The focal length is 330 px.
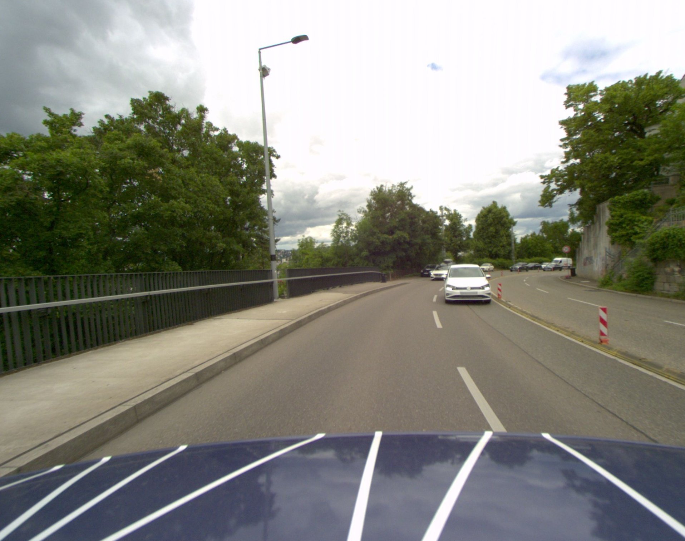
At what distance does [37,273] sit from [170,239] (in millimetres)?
3650

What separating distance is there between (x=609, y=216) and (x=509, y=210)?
4904 cm

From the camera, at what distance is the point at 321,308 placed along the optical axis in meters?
11.8

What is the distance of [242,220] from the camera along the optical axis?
50.1ft

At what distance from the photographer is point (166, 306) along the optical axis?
7.96 meters

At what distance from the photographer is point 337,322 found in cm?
985

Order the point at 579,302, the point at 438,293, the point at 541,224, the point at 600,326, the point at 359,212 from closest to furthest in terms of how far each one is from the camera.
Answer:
the point at 600,326
the point at 579,302
the point at 438,293
the point at 541,224
the point at 359,212

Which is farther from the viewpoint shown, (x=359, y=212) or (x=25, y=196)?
(x=359, y=212)

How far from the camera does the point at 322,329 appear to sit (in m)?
8.77

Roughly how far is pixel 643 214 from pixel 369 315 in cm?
1885

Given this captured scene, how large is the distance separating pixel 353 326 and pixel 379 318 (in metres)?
1.72

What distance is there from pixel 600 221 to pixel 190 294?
84.4 ft

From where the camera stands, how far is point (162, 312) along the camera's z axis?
25.8 ft

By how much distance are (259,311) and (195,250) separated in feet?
16.4

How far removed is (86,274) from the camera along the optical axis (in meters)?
9.45

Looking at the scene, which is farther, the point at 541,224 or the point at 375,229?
the point at 541,224

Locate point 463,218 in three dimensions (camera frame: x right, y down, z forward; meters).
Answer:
(21.43, -9.13, 54.80)

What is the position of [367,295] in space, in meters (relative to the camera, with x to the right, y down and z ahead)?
(1.42, 1.32, 17.07)

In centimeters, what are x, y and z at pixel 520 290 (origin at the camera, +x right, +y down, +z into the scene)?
(1119, 127, 1911)

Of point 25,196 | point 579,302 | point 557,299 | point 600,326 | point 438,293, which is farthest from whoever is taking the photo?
point 438,293

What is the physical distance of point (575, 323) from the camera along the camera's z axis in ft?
27.9

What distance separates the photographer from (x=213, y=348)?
21.5 ft

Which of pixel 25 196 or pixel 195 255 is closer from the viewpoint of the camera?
pixel 25 196
